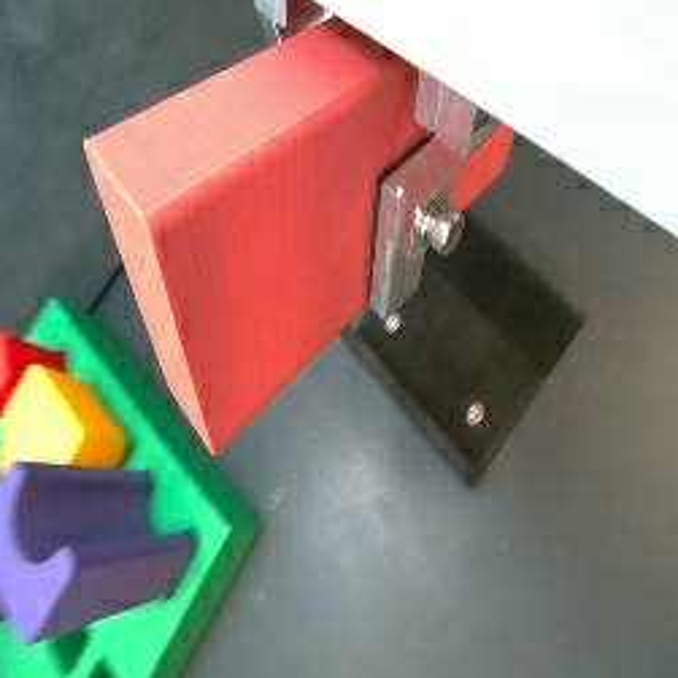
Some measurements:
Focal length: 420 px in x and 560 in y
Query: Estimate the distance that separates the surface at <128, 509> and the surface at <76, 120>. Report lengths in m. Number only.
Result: 0.259
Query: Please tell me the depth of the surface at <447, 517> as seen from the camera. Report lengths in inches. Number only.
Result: 11.5
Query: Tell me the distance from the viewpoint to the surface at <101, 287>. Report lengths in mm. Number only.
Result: 399
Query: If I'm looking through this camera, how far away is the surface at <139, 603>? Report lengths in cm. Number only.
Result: 24.8
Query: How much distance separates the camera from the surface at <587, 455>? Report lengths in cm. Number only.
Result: 27.7
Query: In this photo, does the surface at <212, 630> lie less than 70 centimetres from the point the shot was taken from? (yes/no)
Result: Yes.
